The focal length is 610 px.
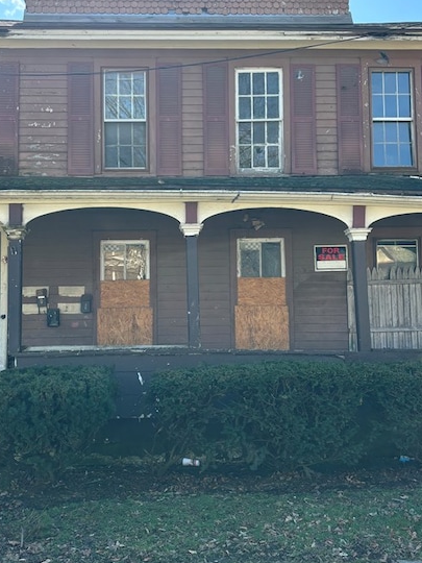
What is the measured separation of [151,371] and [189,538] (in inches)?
115

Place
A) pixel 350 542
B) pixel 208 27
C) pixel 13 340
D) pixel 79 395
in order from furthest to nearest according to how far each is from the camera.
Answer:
pixel 208 27, pixel 13 340, pixel 79 395, pixel 350 542

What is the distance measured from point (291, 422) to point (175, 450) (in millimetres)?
1323

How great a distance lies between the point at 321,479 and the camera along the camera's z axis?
671 cm

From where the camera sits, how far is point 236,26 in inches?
408

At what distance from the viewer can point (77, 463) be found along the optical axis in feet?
22.4

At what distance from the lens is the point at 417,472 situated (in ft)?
22.8

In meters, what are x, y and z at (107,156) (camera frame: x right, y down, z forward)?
(-1.78, -2.15, 10.37)

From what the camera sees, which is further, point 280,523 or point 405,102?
point 405,102

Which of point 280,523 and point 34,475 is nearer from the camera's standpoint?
point 280,523

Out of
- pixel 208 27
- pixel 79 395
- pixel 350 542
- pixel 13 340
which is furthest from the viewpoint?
pixel 208 27

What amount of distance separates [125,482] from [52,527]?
4.91ft

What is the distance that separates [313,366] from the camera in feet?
22.5

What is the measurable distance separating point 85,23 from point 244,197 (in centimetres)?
444

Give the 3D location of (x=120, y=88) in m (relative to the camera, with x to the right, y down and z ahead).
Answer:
(-1.58, -3.37, 10.44)

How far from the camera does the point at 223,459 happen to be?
681 cm

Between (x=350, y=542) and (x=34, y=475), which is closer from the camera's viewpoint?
(x=350, y=542)

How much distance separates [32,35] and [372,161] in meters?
6.16

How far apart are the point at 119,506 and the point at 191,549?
114 cm

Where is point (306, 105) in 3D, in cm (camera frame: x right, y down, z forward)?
(167, -307, 1058)

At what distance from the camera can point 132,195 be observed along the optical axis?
8528 mm

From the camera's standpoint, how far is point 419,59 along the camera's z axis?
10.7m

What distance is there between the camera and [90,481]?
6715 mm
